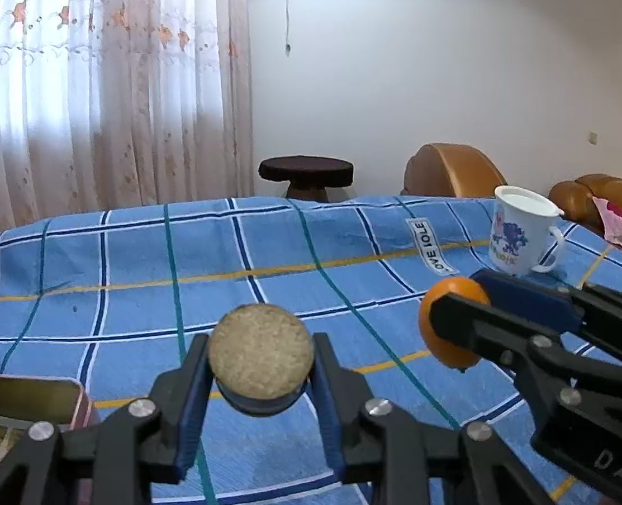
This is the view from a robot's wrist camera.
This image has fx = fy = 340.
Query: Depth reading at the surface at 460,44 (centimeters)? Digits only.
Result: 201.4
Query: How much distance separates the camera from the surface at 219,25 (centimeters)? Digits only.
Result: 176.9
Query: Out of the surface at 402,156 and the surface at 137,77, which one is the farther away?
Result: surface at 402,156
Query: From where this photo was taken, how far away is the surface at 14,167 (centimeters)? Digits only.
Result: 73.2
